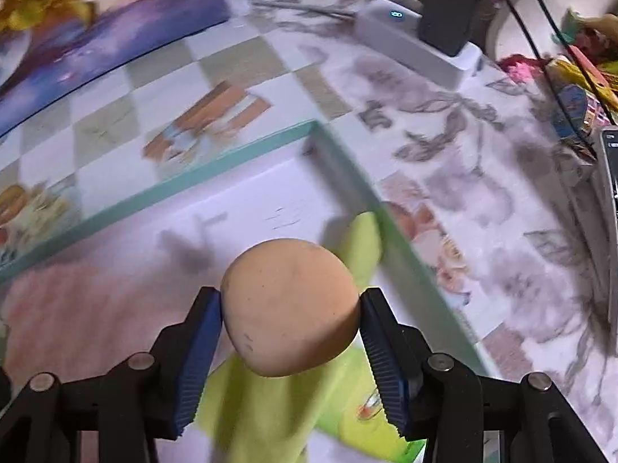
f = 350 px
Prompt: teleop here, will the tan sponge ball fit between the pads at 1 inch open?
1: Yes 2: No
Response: 2

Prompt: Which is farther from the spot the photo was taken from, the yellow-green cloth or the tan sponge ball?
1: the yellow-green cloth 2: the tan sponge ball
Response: 1

